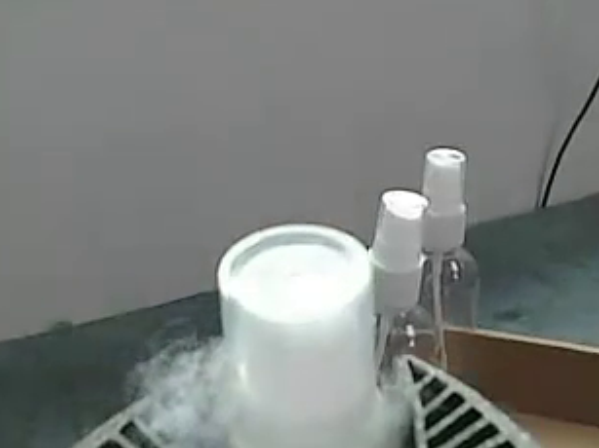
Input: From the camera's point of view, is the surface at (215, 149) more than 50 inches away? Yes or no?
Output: no
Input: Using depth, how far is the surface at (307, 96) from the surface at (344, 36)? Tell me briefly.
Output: The real-world distance between the surface at (307, 96) and the surface at (344, 36) is approximately 5 centimeters.
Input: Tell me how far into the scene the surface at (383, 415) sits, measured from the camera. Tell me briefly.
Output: Seen from the camera, the surface at (383, 415) lies at a depth of 11 centimeters.
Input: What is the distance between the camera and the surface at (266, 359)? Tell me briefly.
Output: The z-distance from the camera to the surface at (266, 359) is 10 centimeters.
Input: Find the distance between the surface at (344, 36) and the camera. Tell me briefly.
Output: From the lens, the surface at (344, 36) is about 58 centimeters away.
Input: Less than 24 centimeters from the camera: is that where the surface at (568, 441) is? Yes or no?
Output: no
